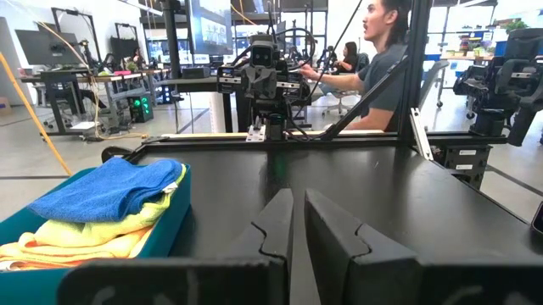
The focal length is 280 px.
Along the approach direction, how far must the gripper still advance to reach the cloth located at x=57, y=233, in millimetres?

Roughly 157 mm ahead of the tips.

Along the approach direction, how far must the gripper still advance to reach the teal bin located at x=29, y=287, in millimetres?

Roughly 97 mm ahead of the tips.

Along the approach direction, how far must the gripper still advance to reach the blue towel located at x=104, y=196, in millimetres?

Roughly 190 mm ahead of the tips.

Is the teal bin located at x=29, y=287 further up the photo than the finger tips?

No.

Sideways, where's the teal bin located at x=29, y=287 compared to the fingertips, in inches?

It comes to 9.3 in to the left.

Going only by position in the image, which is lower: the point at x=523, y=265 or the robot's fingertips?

The point at x=523, y=265 is lower in the image.

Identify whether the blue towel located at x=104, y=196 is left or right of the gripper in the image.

Going by the photo, left.

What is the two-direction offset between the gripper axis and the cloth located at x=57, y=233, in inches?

The alignment correction needed for the cloth located at x=57, y=233 in the gripper frame is 9.9 in to the left and 5.1 in down.

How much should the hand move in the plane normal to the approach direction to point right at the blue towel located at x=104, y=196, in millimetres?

It's 211 mm to the left and 100 mm down in the gripper's frame.

